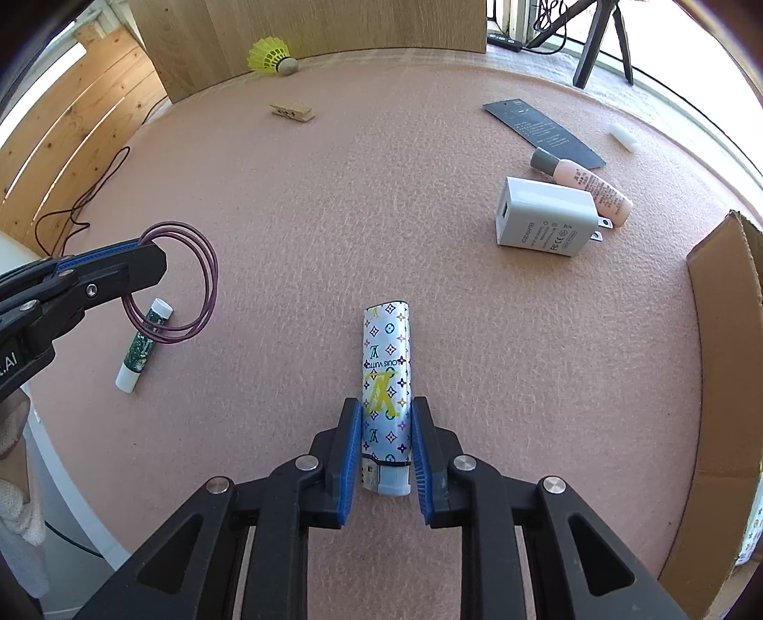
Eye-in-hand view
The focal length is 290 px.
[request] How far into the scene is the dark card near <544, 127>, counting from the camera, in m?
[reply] around 0.165 m
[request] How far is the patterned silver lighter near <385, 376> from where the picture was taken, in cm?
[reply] around 11.8 cm
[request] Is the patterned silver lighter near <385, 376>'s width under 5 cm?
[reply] yep
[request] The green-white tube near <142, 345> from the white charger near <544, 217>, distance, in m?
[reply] around 0.243 m
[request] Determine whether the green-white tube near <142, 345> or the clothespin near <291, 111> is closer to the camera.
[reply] the green-white tube
